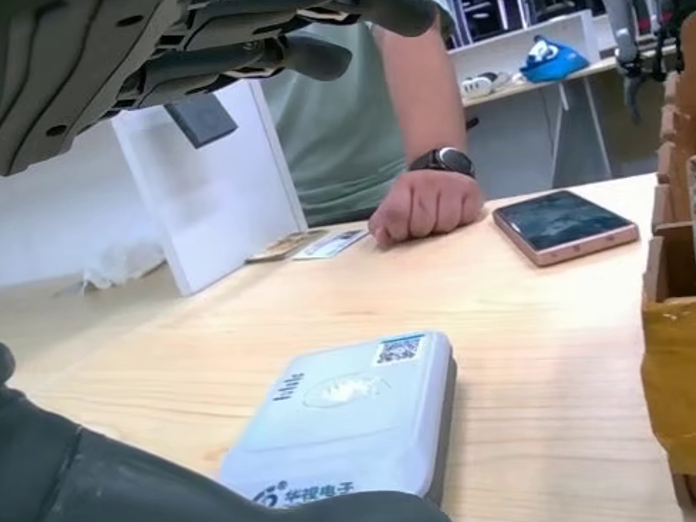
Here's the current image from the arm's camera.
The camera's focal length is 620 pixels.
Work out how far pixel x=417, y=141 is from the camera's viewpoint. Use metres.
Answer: 0.66 m
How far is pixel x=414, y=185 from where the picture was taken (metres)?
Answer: 0.56 m
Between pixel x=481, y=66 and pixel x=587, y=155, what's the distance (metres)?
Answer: 0.69 m
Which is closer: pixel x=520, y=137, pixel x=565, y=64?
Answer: Pixel x=565, y=64
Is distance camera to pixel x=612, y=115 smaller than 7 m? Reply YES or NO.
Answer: YES
